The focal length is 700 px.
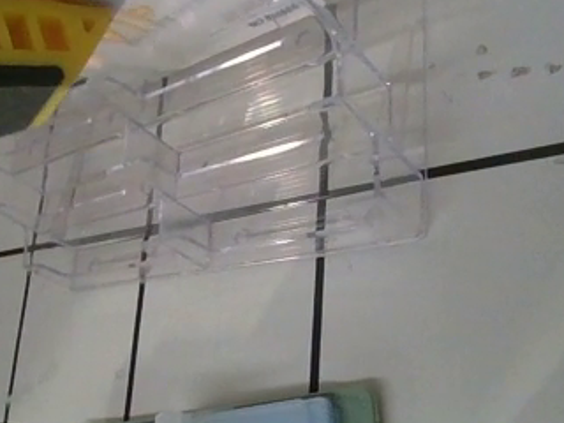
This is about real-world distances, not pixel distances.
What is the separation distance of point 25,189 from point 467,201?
0.921ft

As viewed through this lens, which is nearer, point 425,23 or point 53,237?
point 425,23

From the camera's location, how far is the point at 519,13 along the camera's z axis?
0.241m

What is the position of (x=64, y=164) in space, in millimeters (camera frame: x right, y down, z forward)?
(-126, -27, 392)

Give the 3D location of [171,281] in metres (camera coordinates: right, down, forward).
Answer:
(-0.050, 0.031, 0.309)

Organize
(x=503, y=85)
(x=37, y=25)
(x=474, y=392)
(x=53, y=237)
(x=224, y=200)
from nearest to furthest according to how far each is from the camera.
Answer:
(x=37, y=25)
(x=474, y=392)
(x=503, y=85)
(x=224, y=200)
(x=53, y=237)

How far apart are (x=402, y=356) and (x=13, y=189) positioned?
0.288 m

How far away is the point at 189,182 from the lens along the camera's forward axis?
0.319 meters

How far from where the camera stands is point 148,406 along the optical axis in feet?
0.970

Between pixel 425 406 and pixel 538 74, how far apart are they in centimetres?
11.1

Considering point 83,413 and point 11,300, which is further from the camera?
point 11,300

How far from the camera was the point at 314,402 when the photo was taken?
23.5cm

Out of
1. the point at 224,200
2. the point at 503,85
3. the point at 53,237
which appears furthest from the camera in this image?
the point at 53,237

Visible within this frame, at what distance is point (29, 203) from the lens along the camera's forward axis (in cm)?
40.4

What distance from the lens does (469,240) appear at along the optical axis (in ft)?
0.750

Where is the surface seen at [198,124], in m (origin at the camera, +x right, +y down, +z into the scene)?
(-0.040, -0.041, 0.327)

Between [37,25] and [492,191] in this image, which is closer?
[37,25]

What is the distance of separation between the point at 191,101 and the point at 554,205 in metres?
0.179

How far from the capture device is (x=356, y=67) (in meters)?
0.277

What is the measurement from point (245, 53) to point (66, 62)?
0.467ft

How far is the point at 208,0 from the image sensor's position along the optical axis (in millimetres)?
226

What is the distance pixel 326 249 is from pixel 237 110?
0.086 m

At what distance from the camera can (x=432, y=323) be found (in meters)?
0.228
